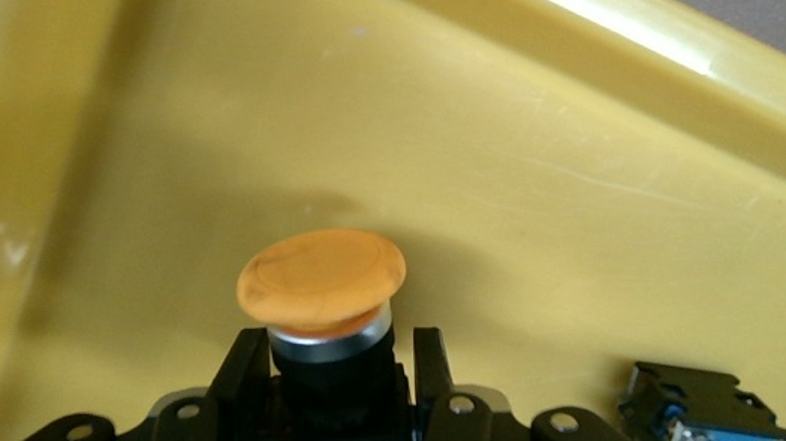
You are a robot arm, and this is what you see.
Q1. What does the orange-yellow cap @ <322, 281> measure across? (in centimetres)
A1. 3.7 centimetres.

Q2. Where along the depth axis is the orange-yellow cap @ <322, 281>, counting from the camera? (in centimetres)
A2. 13.0 centimetres.

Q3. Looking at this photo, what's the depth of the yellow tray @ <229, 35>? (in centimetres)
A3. 15.5 centimetres.

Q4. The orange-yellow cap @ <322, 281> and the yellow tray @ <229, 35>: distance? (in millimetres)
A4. 71 millimetres.

